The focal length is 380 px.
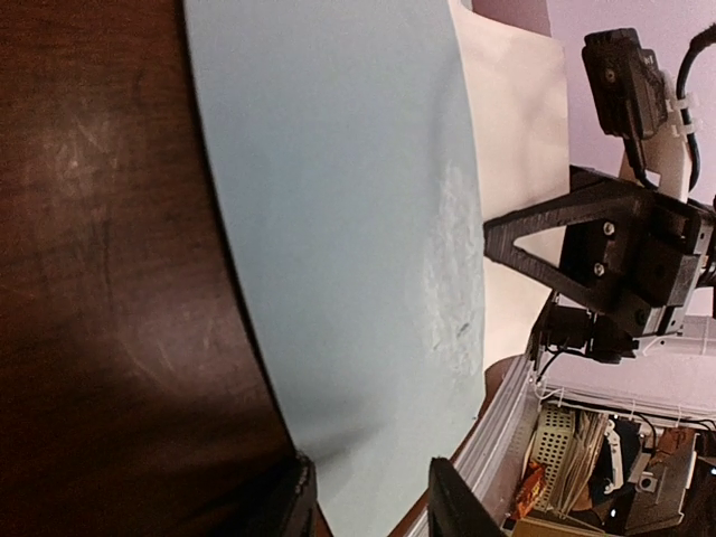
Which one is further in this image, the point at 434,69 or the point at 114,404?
the point at 434,69

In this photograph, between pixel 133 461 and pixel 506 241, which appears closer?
pixel 133 461

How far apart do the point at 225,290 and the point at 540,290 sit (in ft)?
0.546

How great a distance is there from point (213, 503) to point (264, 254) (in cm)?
5.6

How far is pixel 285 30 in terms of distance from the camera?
2.70 inches

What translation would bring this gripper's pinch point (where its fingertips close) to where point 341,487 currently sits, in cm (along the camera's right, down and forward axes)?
(-1.0, 1.4, 1.6)

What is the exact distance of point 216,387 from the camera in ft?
0.225

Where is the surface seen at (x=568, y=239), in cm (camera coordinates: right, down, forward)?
(10.4, -2.1, 17.7)

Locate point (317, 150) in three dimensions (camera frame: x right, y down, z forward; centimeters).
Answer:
(-1.2, -3.0, 8.3)

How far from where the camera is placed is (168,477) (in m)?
0.059

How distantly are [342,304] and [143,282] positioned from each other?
0.054m

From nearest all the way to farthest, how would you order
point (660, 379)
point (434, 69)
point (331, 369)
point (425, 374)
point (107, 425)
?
point (107, 425)
point (331, 369)
point (434, 69)
point (425, 374)
point (660, 379)

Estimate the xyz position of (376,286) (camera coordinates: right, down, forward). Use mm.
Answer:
(2, 2, 111)

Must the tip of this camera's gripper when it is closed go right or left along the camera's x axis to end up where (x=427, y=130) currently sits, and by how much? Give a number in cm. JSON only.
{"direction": "right", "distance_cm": 2.0}

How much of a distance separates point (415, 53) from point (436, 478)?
12.9 centimetres

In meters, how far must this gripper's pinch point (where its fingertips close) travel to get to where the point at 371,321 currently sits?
0.044

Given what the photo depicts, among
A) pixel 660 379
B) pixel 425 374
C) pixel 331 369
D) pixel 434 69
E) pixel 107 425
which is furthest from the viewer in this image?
pixel 660 379

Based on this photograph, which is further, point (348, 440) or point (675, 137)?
point (675, 137)

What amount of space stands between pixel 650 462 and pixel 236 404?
97.7 cm

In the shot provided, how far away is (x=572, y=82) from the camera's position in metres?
0.565

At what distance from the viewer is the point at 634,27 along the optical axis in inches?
18.48

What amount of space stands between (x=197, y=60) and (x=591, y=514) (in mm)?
3505

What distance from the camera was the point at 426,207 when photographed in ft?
0.430

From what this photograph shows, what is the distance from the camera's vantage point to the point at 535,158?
154 millimetres

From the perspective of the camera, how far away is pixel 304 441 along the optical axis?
91 millimetres

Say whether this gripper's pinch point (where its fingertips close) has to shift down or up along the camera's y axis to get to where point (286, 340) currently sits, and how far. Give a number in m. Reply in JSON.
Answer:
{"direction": "up", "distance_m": 0.039}

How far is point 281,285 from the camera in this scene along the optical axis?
0.261 feet
